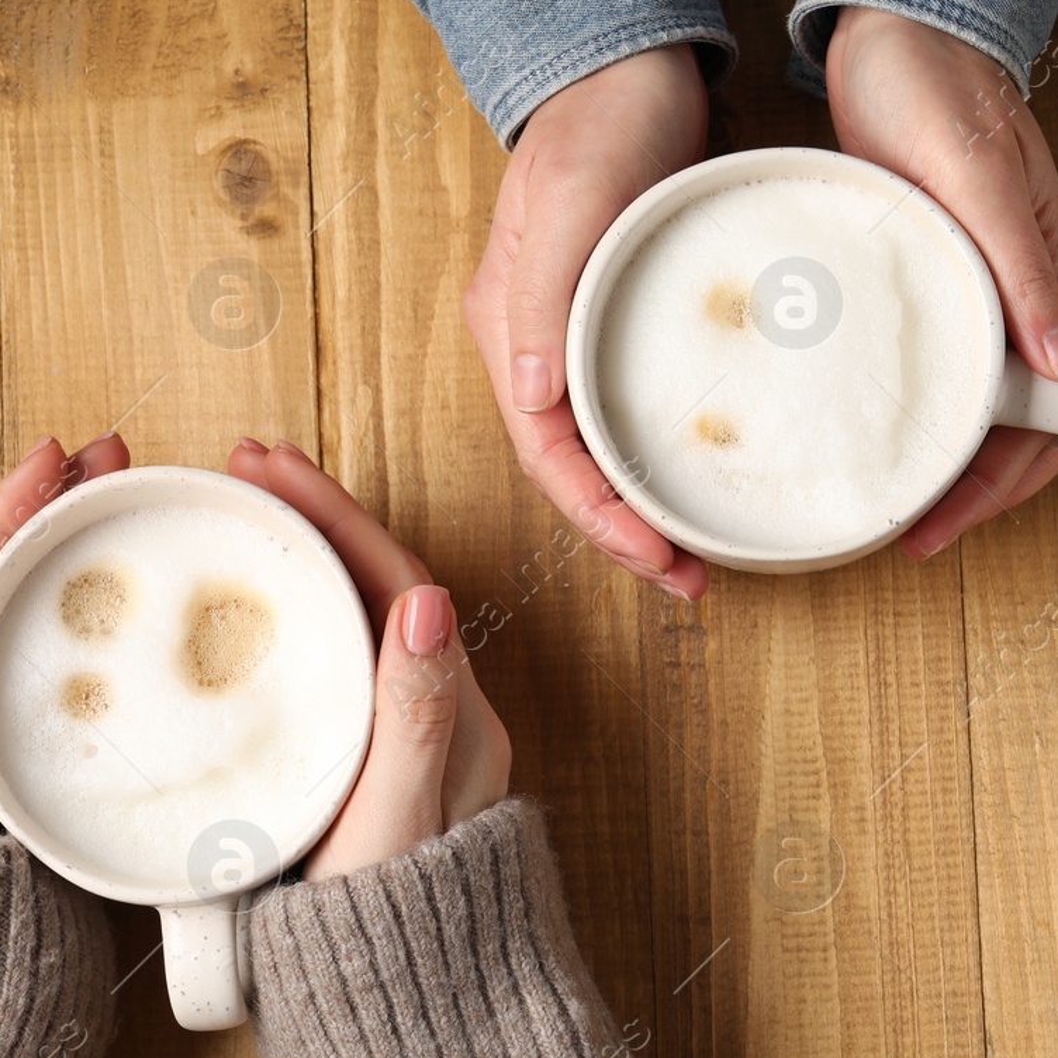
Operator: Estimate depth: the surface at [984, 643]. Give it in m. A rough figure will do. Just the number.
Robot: 0.60
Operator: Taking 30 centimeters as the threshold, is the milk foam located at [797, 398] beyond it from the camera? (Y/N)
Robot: Y.
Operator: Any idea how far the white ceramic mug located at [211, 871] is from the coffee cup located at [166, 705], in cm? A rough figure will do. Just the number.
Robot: 4
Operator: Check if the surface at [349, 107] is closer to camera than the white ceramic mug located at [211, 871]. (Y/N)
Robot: N.
